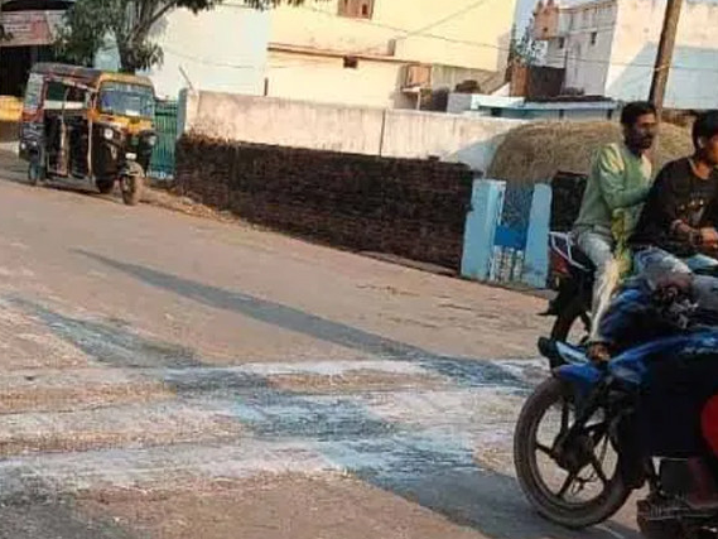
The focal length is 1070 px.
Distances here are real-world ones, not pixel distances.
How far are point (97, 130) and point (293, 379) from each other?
41.0 feet

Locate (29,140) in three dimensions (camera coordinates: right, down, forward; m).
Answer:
(-6.08, -2.40, 19.33)

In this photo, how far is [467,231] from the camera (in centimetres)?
1462

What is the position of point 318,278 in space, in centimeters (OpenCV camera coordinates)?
(-45, 10, 1176)

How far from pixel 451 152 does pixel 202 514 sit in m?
17.8

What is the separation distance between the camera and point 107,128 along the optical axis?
719 inches

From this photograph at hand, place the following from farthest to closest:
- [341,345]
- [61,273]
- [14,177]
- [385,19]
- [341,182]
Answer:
[385,19]
[14,177]
[341,182]
[61,273]
[341,345]

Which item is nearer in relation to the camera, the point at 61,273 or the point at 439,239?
the point at 61,273

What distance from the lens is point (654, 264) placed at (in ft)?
14.5

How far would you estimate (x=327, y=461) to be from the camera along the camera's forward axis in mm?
5290

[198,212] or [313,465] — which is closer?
[313,465]

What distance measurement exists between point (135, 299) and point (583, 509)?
5.15 meters

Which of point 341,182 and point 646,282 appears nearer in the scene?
point 646,282

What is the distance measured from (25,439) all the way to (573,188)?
9.86 meters

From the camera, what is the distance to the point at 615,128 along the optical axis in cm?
1781

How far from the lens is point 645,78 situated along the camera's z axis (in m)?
45.6

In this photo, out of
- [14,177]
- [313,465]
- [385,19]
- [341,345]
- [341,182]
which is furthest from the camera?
[385,19]

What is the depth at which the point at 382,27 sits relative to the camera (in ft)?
155

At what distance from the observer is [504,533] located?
15.2 ft

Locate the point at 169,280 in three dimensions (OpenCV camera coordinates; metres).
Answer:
(-1.81, 0.11, 10.16)

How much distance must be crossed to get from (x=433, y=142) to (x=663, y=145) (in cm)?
618

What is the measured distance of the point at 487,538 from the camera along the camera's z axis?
4567 mm

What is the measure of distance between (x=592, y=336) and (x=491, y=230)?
31.5 feet
